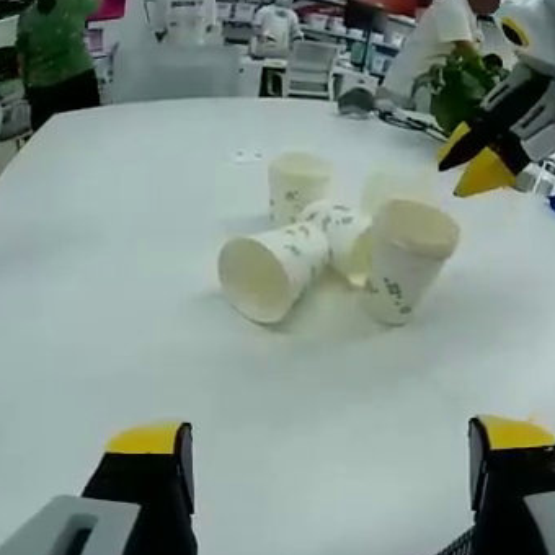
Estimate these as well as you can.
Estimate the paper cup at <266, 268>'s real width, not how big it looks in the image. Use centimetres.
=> Approx. 6.5 cm.
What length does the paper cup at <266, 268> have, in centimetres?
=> Approx. 9.3 cm.
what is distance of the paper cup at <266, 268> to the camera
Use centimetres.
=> Approx. 26.3 cm.
